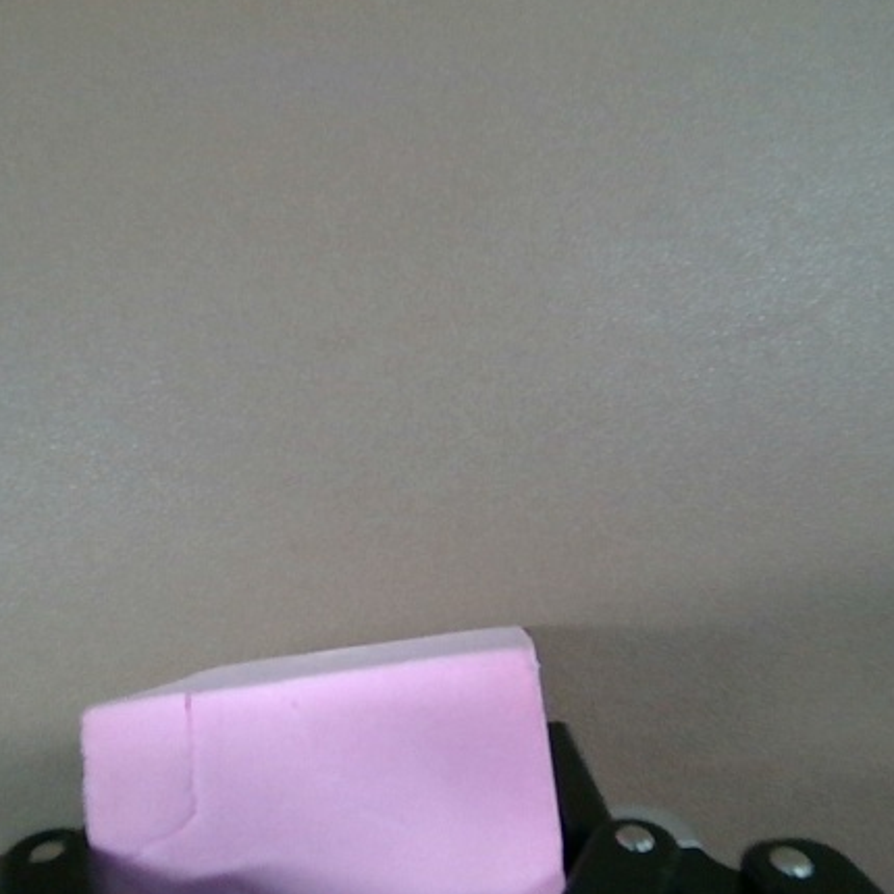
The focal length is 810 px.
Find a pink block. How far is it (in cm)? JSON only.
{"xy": [344, 799], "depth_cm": 11.2}
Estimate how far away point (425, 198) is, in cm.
18.6
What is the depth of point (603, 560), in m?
0.176
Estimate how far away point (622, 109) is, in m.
0.184
